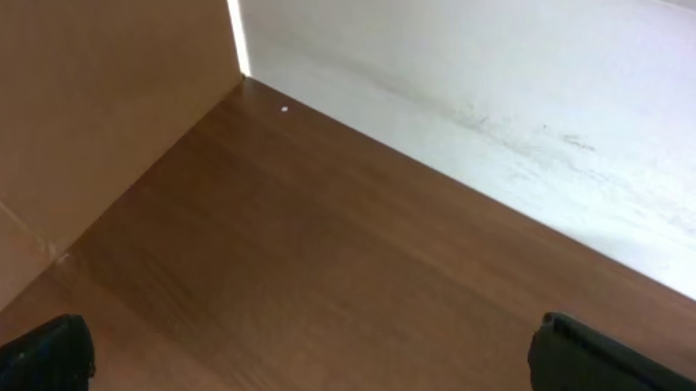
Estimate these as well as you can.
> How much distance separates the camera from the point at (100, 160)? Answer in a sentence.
It's 23.9 inches away.
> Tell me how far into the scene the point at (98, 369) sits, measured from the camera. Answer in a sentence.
I'd say 21.5 inches.
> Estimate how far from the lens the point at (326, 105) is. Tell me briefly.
29.8 inches from the camera.
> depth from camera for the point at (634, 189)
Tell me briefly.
Roughly 22.0 inches from the viewpoint.
